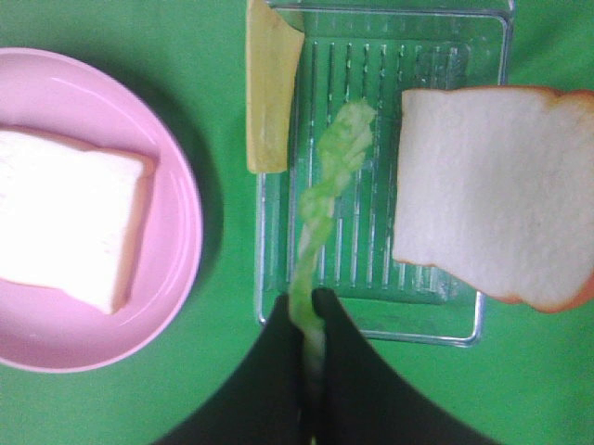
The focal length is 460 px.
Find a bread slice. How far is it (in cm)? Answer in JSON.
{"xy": [496, 203], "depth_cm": 22.9}
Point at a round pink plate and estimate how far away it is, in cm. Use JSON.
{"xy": [52, 93], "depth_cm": 30.3}
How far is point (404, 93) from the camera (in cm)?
29.0
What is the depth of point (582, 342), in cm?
31.9
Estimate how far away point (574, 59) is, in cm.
29.6
